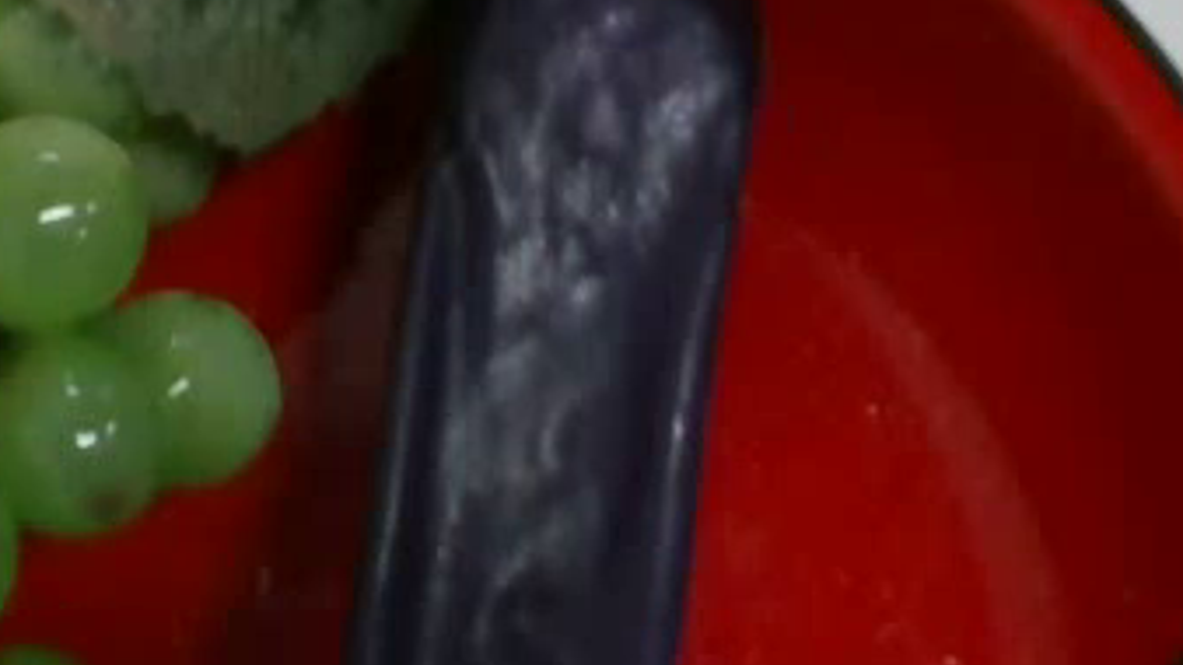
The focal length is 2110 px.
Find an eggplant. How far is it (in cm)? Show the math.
Pixel: (551, 463)
Endpoints: (383, 462), (695, 507)
Size in the image = √((695 - 383)² + (507 - 462)²) = 315 px
Physical size ≈ 3.1 cm
Distance from the camera = focal length × physical size / size in the image = 2110 × 3.1 / 315 = 20.8 cm
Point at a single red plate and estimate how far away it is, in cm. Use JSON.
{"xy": [971, 355], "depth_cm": 23.8}
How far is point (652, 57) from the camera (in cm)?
20.7
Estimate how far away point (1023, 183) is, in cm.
22.4
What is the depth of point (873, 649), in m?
0.240
